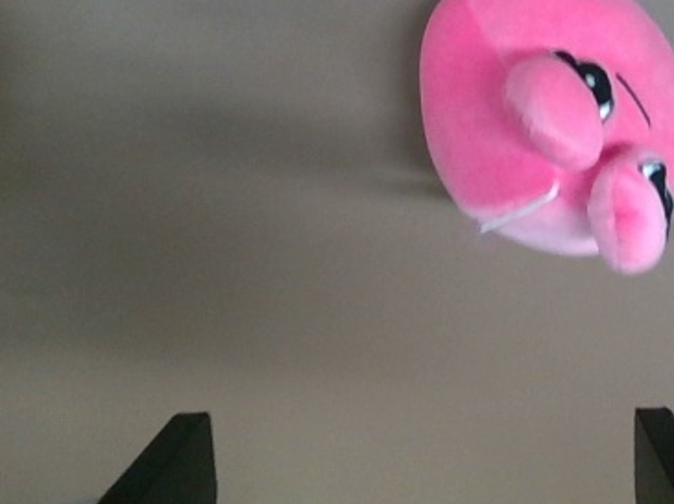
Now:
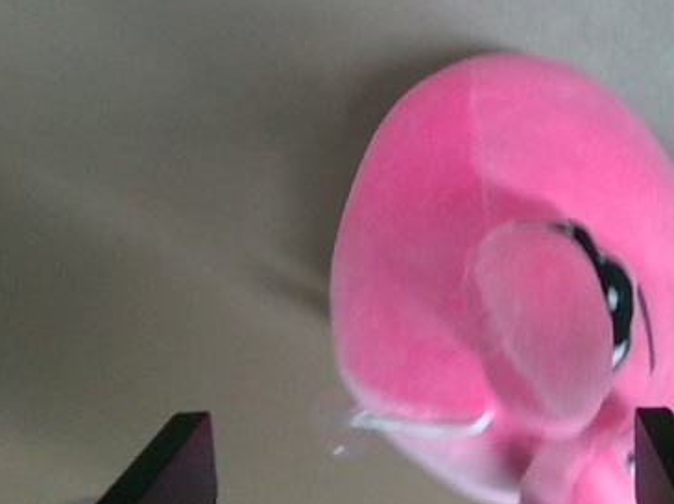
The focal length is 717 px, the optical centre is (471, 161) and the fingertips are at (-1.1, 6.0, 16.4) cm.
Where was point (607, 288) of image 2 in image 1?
[584, 75]
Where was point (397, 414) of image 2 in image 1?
[505, 211]
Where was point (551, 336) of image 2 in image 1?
[558, 109]
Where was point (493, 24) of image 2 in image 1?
out of view
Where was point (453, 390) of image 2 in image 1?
[530, 178]
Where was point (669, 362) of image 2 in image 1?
[661, 116]
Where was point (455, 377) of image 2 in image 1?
[528, 170]
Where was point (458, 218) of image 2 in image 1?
[491, 77]
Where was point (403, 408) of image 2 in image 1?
[507, 206]
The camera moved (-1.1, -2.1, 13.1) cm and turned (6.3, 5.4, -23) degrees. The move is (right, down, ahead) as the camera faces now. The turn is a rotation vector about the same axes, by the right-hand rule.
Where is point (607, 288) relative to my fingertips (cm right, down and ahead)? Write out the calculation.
Match in image 1: (584, 75)
Lens distortion: small
Corrected for the turn = (584, 75) rotated by (-6.3, -5.4, 23) degrees = (526, 190)
Shift in y = 190 - 288 = -98 px
Pixels from centre = 190 - 161 = 29 px
Depth = (focal length * move down - pixels from centre * move ahead) / shift = (717 * (-2.1) - 29 * 13.1) / (-98) = (-1505.7 - 379.9) / (-98) = -1885.6 / (-98) = 19.2 cm
Right of the camera = (x - centre x) * depth / focal length = (607 - 471) * 19.2 / 717 = 3.6 cm
Down from the camera = (y - centre y) * depth / focal length = (288 - 161) * 19.2 / 717 = 3.4 cm
Offset = (right, down, depth) - fingertips = (3.6, 3.4, 19.2) - (-1.1, 6.0, 16.4) = (4.7, -2.6, 2.8) cm
Would closing now pinch that exact spot? no
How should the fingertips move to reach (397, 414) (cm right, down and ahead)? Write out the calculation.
Match in image 1: (505, 211)
Lens distortion: small
Corrected for the turn = (505, 211) rotated by (-6.3, -5.4, 23) degrees = (401, 285)
Shift in y = 285 - 414 = -129 px
Pixels from centre = 285 - 161 = 124 px
Depth = (focal length * move down - pixels from centre * move ahead) / shift = (717 * (-2.1) - 124 * 13.1) / (-129) = (-1505.7 - 1624.4) / (-129) = -3130.1 / (-129) = 24.3 cm
Right of the camera = (x - centre x) * depth / focal length = (397 - 471) * 24.3 / 717 = -2.5 cm
Down from the camera = (y - centre y) * depth / focal length = (414 - 161) * 24.3 / 717 = 8.6 cm
Offset = (right, down, depth) - fingertips = (-2.5, 8.6, 24.3) - (-1.1, 6.0, 16.4) = (-1.4, 2.6, 7.9) cm
Would closing now pinch that exact spot? no
